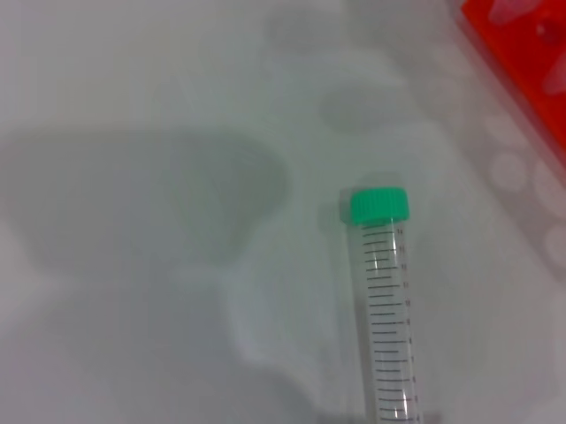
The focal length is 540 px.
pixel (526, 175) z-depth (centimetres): 22.7
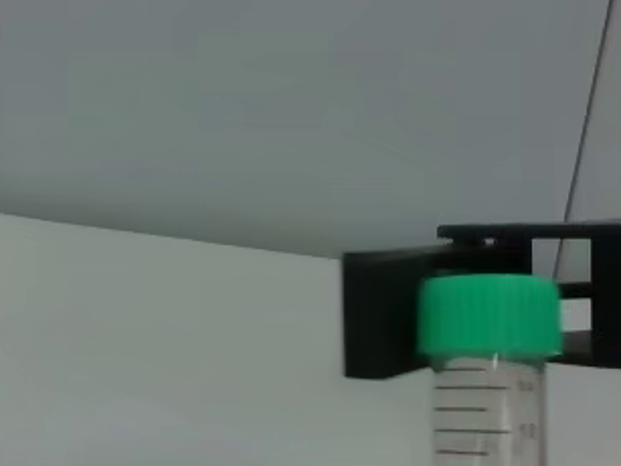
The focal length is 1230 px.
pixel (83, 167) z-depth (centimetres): 80.6
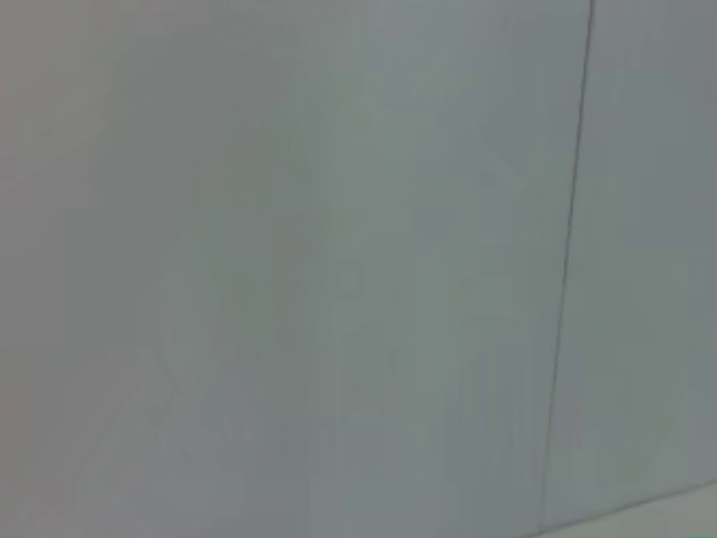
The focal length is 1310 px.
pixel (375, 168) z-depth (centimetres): 61.2
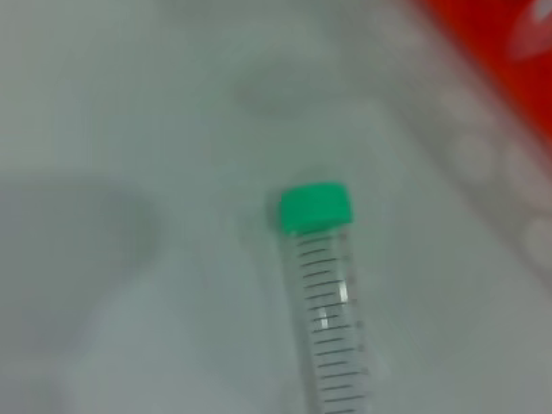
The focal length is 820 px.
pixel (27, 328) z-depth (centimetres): 22.1
